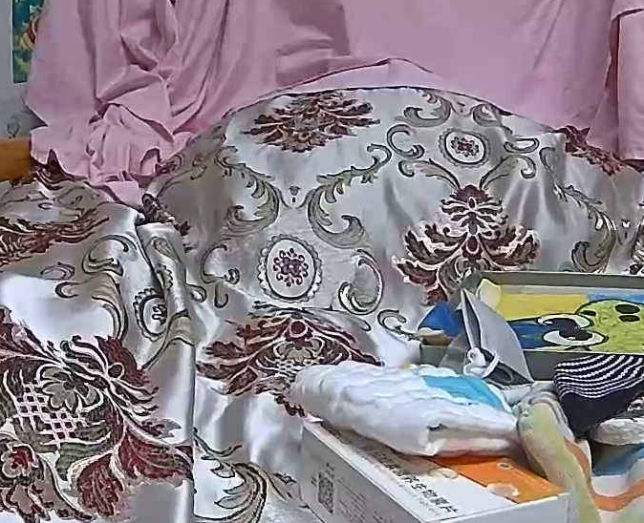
Q: Is the camera more than 16 cm away from the point at (24, 517)?
A: Yes
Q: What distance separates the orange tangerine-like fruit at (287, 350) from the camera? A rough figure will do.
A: No orange tangerine-like fruit in view
Q: Find a white carton. Give the pixel, then the depth in centimeters.
A: (432, 506), 28 cm
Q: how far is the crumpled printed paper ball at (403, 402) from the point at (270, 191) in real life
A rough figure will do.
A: No crumpled printed paper ball in view
